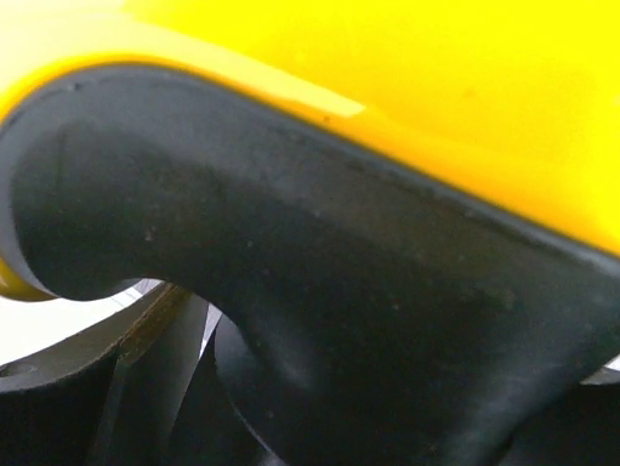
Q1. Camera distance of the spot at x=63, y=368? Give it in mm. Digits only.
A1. 75

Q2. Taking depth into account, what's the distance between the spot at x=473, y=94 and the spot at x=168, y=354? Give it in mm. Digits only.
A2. 69

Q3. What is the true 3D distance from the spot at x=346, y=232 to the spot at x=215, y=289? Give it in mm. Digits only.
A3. 21

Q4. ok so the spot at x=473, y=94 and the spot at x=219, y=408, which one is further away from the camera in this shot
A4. spot at x=219, y=408

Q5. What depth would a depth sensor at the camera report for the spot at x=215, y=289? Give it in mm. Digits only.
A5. 62

